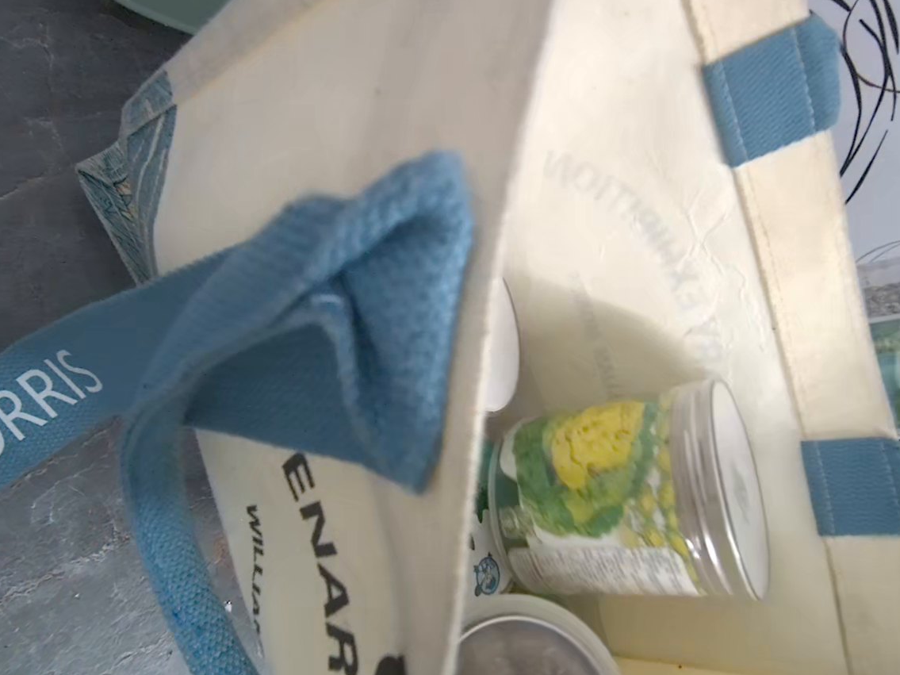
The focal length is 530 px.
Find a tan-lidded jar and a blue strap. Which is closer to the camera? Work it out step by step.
Tan-lidded jar: at (624, 485), depth ≈ 22.2 cm
Blue strap: at (772, 89), depth ≈ 18.6 cm
Depths: 18.6 < 22.2
Closer: blue strap
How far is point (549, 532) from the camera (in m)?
0.24
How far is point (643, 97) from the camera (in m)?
0.20
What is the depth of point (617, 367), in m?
0.27
